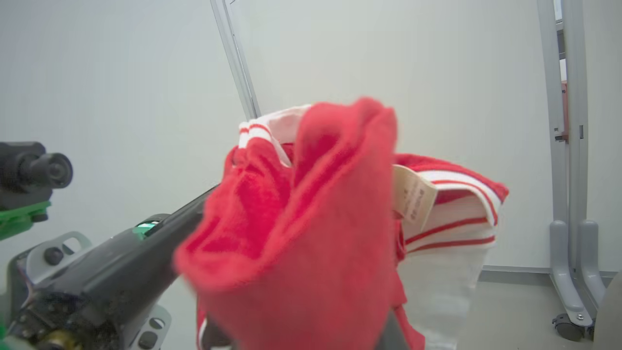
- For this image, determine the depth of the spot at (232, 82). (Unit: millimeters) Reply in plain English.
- The z-distance from the camera to the spot at (232, 82) is 858 millimeters.
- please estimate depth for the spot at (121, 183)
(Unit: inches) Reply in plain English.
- The range from the camera to the spot at (121, 183) is 31.3 inches.
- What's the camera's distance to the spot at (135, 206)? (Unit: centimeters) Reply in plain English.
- In camera coordinates, the spot at (135, 206) has a depth of 81.4 centimeters.
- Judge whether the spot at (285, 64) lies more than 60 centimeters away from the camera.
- yes
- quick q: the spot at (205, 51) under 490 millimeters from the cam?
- no
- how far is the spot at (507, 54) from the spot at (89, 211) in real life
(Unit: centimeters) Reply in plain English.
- From the spot at (89, 211) to the spot at (507, 54) it is 134.7 centimeters.
